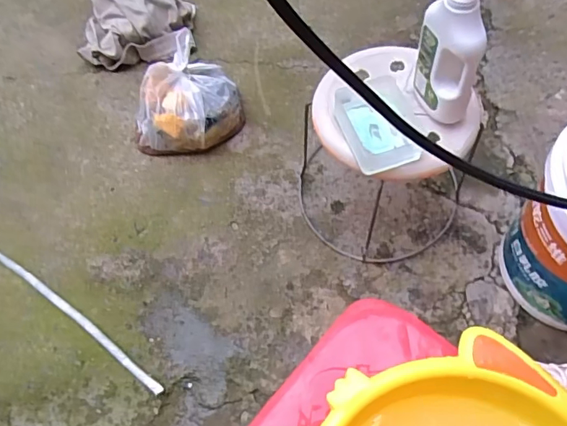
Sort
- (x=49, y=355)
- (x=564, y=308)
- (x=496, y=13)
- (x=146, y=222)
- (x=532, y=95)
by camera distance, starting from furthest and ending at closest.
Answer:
(x=496, y=13) → (x=532, y=95) → (x=146, y=222) → (x=49, y=355) → (x=564, y=308)

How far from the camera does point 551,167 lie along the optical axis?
0.77 metres

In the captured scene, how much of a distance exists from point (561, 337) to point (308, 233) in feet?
1.74

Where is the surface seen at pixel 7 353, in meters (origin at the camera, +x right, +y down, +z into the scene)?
(-0.544, 0.277, 0.975)

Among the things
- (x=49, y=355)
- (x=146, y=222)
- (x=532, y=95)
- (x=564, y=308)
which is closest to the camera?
(x=564, y=308)

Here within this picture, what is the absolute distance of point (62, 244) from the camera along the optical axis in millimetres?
1081

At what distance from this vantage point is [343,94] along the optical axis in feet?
2.68

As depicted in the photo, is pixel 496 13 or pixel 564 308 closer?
pixel 564 308

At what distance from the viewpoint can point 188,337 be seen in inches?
38.62

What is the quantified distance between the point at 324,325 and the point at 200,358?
250 millimetres

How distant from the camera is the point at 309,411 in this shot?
0.46 meters

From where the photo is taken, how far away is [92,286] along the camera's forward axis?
3.406 feet

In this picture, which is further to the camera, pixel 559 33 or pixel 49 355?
pixel 559 33

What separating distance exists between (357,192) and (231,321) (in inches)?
15.54

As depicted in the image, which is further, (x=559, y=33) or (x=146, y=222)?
(x=559, y=33)

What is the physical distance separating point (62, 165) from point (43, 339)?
0.42 m

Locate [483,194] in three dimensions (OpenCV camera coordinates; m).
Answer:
(0.440, -0.040, 1.089)

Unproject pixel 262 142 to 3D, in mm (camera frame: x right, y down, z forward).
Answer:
(-52, -174, 1213)

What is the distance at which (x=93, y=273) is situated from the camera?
1052 millimetres

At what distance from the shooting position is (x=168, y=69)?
1194mm

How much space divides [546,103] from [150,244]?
1.00 meters

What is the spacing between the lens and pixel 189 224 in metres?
1.10

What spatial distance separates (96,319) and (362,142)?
643 millimetres
